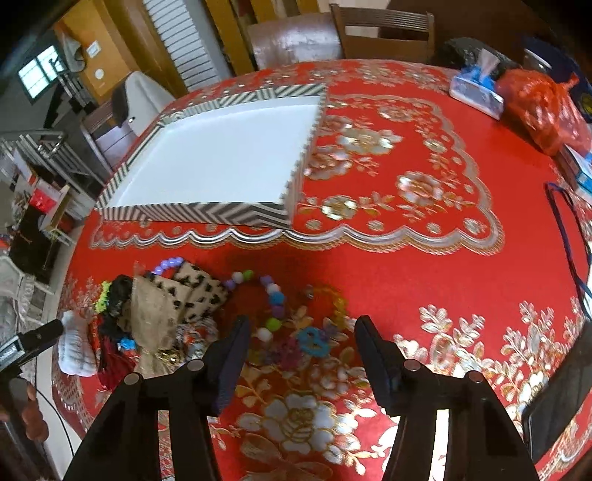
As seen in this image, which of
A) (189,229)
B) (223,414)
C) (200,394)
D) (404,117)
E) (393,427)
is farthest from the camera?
(404,117)

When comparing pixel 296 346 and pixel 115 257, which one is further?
pixel 115 257

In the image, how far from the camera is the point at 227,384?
73 mm

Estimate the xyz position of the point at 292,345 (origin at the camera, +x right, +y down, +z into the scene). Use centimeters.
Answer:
(-0.4, 5.7, 15.1)

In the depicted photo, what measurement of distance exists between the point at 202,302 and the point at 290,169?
15.2 cm

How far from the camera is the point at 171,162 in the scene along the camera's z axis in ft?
0.92

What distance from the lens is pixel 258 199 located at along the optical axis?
0.21 metres

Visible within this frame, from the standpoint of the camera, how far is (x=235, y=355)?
0.09 meters

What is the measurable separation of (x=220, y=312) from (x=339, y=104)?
1.018ft

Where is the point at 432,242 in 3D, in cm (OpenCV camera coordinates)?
(10.8, -1.6, 16.1)

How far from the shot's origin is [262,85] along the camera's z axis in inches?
14.11

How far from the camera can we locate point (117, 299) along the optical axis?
14.7cm

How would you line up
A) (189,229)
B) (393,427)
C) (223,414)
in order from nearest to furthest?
(393,427)
(223,414)
(189,229)

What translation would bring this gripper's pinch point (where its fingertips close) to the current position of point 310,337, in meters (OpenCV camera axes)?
(0.007, 0.015, 0.022)

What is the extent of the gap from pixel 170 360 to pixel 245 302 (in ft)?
0.25

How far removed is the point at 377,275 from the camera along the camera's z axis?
0.525 ft

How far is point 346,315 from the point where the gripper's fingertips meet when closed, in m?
0.04

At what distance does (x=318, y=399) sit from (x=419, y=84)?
0.49 m

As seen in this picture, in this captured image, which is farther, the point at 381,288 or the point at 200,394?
the point at 381,288

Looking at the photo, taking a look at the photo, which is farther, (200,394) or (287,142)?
(287,142)

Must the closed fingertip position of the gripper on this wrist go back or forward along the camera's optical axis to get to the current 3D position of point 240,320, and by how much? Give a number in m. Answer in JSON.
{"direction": "back", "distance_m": 0.030}

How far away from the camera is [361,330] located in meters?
0.10

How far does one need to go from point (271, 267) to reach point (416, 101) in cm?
33.2

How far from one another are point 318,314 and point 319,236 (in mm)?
63

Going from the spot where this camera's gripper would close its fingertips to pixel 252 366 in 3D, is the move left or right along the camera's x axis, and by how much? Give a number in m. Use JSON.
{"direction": "left", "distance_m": 0.034}

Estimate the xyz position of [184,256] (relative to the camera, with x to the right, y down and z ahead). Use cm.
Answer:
(-11.1, -0.6, 20.2)

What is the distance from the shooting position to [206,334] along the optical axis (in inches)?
6.51
